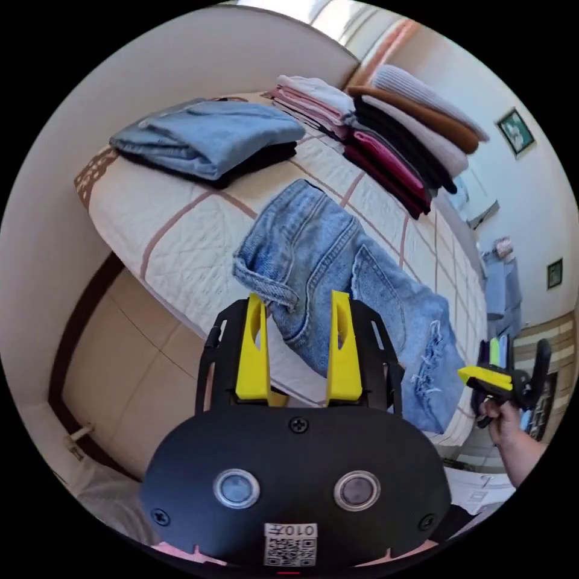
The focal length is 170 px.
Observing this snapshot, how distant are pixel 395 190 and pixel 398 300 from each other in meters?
0.460

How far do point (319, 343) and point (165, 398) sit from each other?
3.305 ft

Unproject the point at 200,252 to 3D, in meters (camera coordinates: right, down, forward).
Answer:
(-0.146, -0.067, 0.244)

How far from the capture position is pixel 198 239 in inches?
9.65

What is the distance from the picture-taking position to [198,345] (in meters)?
0.814

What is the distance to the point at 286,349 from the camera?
0.270 m

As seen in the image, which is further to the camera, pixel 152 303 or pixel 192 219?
pixel 152 303

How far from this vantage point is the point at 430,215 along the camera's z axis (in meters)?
0.650

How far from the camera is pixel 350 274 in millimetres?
273

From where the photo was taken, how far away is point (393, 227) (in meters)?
0.448

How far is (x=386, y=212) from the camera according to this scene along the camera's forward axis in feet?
1.505

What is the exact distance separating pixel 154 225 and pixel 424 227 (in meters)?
0.890

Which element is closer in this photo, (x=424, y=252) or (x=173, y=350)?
(x=424, y=252)

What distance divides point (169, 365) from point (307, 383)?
854 millimetres

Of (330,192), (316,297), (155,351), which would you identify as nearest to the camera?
(316,297)

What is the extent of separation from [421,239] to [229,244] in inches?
25.81

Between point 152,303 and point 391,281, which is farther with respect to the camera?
point 152,303

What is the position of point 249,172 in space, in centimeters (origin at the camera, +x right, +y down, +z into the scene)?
(-9.3, -27.0, 31.1)

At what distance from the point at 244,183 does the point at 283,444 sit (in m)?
0.387

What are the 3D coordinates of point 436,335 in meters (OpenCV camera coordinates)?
(0.390, 0.110, 0.348)

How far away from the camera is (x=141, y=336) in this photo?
27.83 inches

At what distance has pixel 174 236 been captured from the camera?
23.4cm

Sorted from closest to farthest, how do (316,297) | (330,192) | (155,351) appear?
(316,297), (330,192), (155,351)
